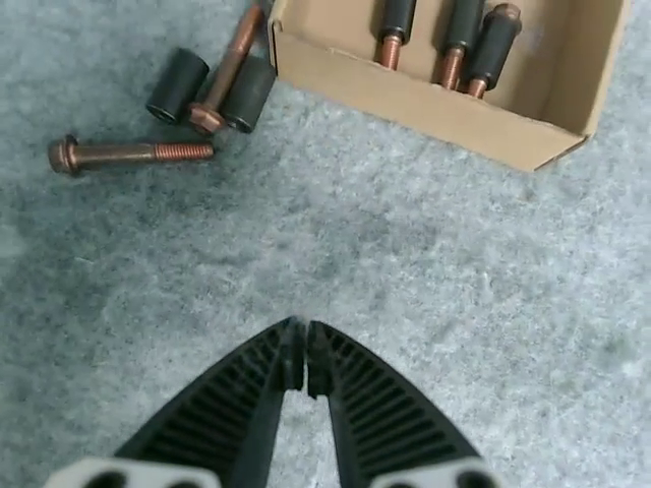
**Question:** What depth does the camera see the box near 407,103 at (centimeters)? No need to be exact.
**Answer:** Roughly 22 cm.

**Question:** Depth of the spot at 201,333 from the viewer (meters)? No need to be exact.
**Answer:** Roughly 0.22 m.

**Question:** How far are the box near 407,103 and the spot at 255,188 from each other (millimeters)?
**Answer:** roughly 86 mm

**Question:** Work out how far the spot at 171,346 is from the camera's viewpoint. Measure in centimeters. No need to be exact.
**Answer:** The depth is 21 cm.

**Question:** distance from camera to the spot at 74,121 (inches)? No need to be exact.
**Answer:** About 9 in from the camera.

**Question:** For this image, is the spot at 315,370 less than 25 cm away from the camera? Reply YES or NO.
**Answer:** YES

